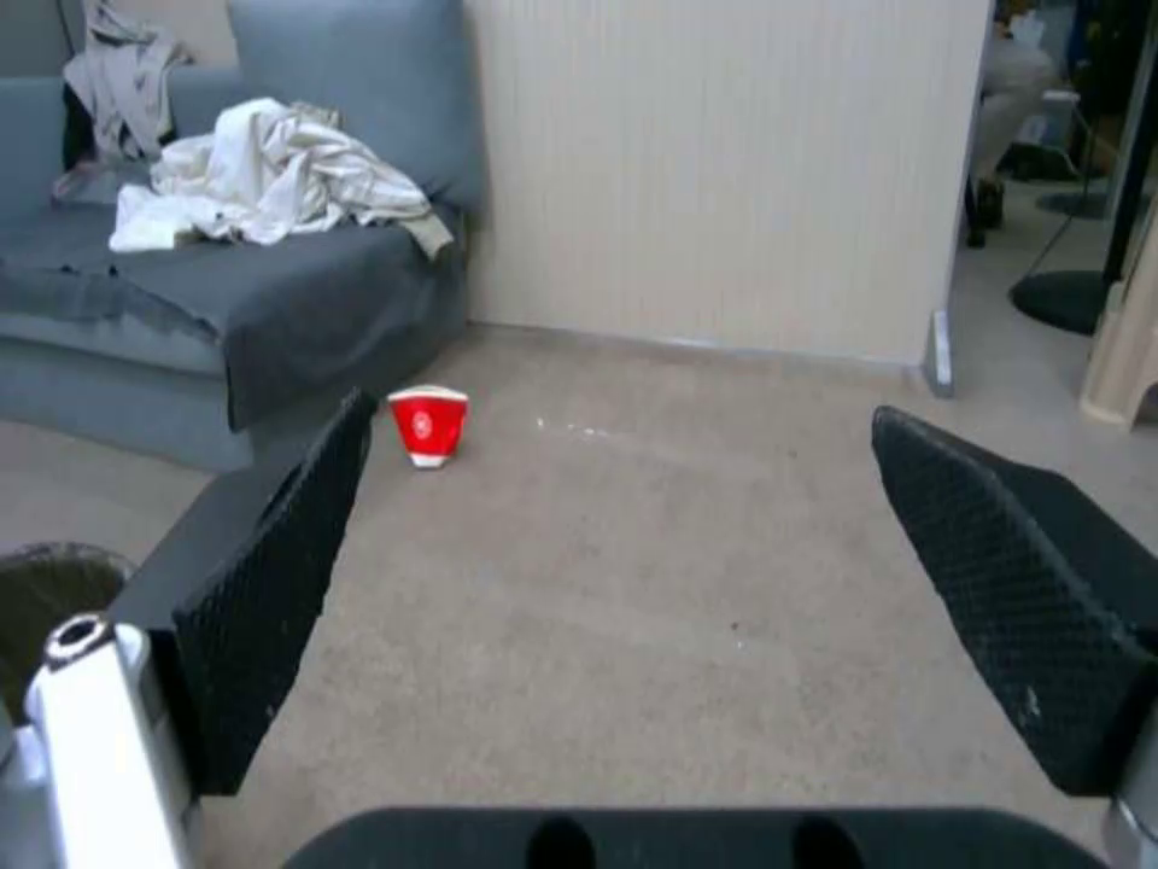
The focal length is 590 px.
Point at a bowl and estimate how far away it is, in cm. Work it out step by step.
Location: (428, 427)
Opposite edges: (399, 435), (467, 413)
Size in the image = sqrt((467 - 399)^2 + (435 - 413)^2) = 71 px
True size: about 13.1 cm
Distance = focal length * true size / size in the image = 590 * 13.1 / 71 = 108.9 cm
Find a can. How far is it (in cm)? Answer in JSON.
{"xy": [48, 592], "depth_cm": 49.1}
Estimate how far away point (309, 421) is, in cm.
116.2
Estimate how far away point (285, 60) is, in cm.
143.7
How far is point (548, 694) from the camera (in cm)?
70.3
